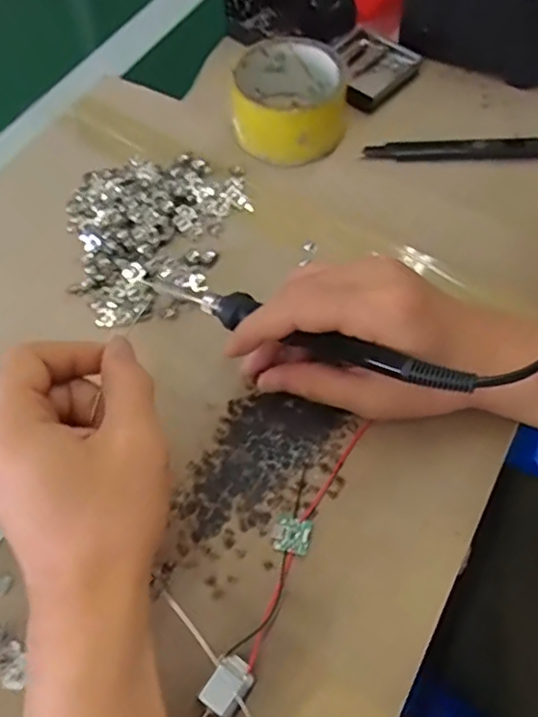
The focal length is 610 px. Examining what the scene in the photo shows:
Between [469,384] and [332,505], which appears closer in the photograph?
[469,384]

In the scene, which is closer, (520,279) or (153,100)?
(520,279)

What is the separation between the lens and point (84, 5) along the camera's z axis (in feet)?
3.226

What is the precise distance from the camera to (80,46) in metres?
1.030

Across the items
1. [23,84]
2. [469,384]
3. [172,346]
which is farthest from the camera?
[23,84]

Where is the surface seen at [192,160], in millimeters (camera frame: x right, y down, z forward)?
(-58, -149, 458)

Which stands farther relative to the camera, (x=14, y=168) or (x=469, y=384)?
(x=14, y=168)

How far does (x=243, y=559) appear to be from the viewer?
31.6 centimetres

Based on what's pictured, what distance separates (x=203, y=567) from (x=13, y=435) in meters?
0.126

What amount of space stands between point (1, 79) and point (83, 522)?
3.471 ft

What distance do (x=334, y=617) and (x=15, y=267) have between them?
306 millimetres

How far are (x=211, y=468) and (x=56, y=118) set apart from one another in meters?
0.320

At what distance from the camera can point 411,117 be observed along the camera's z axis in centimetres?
48.8

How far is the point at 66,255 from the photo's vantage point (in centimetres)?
41.6

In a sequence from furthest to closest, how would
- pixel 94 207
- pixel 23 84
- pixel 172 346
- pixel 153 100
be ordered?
pixel 23 84 > pixel 153 100 > pixel 94 207 > pixel 172 346

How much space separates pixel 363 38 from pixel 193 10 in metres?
0.199

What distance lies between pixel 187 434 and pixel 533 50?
15.58 inches

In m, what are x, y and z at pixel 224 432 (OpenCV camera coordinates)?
(-0.026, 0.043, 0.350)

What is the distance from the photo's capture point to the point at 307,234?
16.70 inches

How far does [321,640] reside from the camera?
0.298 meters

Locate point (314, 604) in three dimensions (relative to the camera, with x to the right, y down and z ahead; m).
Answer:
(0.023, 0.125, 0.306)

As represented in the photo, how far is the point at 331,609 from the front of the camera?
0.305 metres

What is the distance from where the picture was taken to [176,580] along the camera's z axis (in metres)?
0.310
